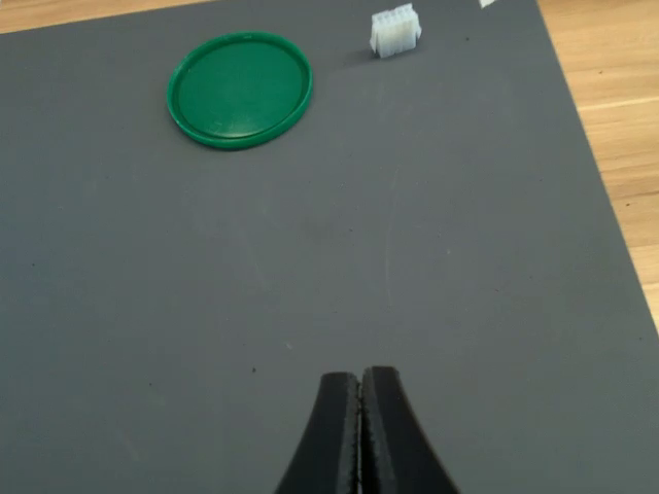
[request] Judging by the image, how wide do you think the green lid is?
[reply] Just about 3.5 inches.
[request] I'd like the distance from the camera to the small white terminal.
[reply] 14.6 inches, roughly.
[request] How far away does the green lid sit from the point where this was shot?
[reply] Approximately 14.9 inches.
